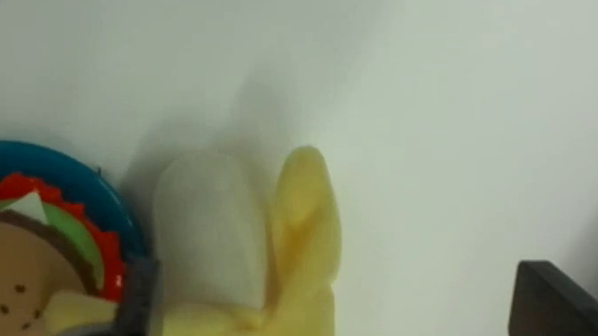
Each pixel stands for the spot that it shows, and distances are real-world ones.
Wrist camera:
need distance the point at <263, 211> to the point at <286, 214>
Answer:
Just about 10mm.
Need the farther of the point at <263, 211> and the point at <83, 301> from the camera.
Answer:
The point at <263, 211> is further.
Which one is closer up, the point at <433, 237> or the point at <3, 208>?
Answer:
The point at <3, 208> is in front.
